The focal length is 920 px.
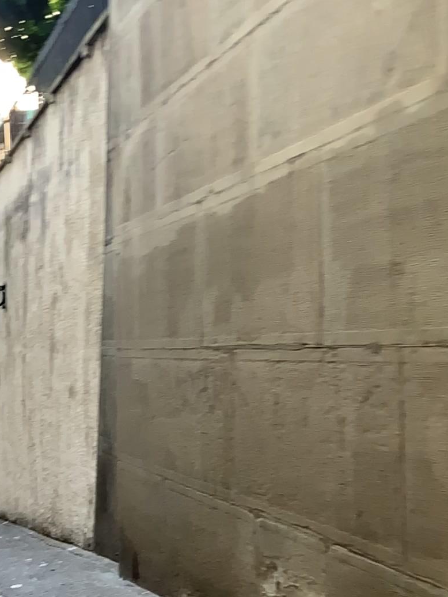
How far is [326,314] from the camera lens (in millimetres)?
4122

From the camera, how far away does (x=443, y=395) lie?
130 inches

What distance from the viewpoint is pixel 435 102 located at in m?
3.38

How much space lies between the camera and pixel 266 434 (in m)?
4.75

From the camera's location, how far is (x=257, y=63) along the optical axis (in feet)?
15.9

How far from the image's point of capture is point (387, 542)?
3.67m

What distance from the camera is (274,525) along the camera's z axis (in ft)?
15.3

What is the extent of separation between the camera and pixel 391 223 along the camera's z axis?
3.63 meters

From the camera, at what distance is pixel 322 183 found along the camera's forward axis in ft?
13.6

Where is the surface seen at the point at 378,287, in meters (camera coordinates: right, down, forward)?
(0.62, -0.04, 3.72)
